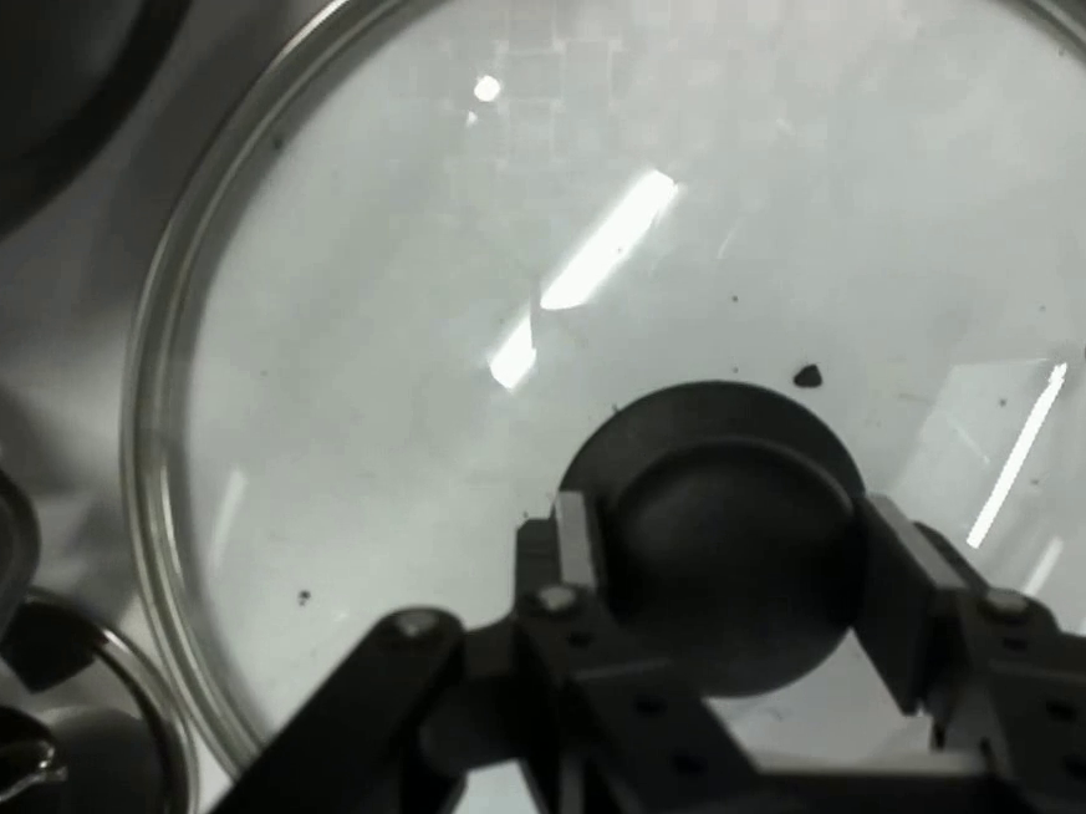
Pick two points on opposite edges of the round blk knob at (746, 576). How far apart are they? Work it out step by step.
Actual size ≈ 5.3 cm
Opposite edges: (676, 386), (786, 685)
Size in pixels = sqrt((786 - 676)^2 + (685 - 386)^2) = 319 px
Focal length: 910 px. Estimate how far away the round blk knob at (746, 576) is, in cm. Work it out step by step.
Depth = focal length * actual size / size in pixels = 910 * 5.3 / 319 = 15.1 cm
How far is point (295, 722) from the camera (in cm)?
10.0
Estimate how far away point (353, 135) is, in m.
0.197
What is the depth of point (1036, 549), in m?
0.197
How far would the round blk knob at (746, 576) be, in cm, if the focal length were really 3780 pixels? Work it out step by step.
Depth = focal length * actual size / size in pixels = 3780 * 5.3 / 319 = 62.8 cm
